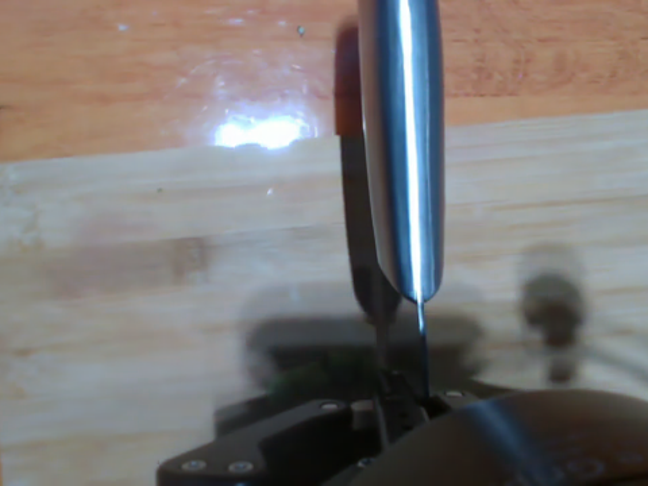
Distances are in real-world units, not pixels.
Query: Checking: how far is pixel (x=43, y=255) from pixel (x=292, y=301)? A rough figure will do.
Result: About 10 cm
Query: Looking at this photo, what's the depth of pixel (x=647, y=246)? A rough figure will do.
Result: About 27 cm
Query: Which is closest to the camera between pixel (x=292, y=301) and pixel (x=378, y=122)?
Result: Pixel (x=378, y=122)
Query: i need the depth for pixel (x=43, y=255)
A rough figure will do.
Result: About 24 cm
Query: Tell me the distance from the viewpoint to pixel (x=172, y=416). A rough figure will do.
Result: About 25 cm
